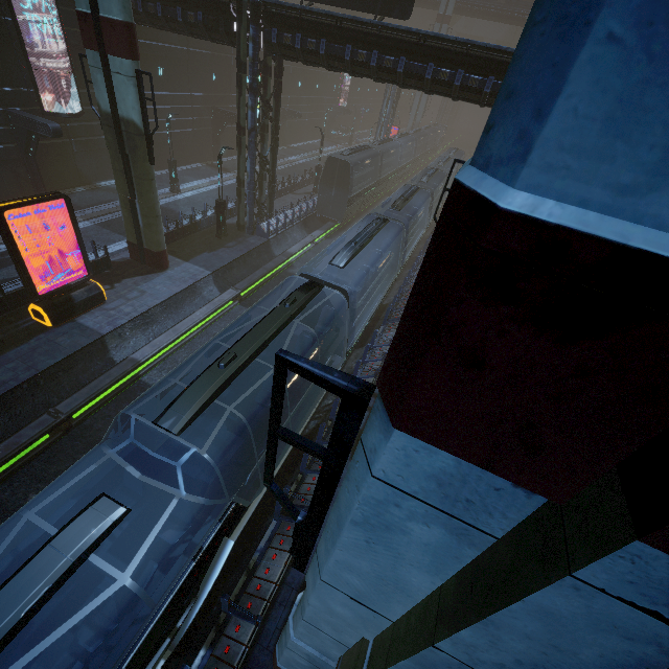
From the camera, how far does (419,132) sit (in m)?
50.8

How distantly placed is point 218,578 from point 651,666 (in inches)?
389

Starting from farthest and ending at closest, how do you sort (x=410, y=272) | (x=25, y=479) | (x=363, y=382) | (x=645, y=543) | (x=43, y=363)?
(x=410, y=272), (x=43, y=363), (x=25, y=479), (x=363, y=382), (x=645, y=543)

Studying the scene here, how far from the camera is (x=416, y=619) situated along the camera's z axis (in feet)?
12.1

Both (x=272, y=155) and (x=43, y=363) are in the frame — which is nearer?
(x=43, y=363)

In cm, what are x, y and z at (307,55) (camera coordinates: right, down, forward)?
(-134, -1398, 1678)

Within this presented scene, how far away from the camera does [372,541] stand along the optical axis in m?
2.44

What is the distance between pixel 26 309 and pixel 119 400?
20.3 feet

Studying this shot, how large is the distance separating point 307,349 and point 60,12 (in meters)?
27.0

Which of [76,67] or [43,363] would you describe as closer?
[43,363]

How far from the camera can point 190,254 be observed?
66.4 feet

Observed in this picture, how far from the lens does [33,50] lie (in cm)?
1977

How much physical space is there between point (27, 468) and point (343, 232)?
25.9m

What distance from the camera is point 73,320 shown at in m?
14.3

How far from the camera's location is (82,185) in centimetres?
2505

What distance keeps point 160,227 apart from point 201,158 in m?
22.3

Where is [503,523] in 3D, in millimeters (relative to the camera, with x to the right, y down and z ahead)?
(892, 997, 1768)

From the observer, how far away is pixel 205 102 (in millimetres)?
32219

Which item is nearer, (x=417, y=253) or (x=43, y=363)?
(x=43, y=363)

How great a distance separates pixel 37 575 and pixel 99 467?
2.48 m

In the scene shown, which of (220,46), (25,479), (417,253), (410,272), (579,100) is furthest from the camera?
(220,46)

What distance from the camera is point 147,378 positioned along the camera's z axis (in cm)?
1403

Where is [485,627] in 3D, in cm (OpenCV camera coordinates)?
(111, 215, 246)
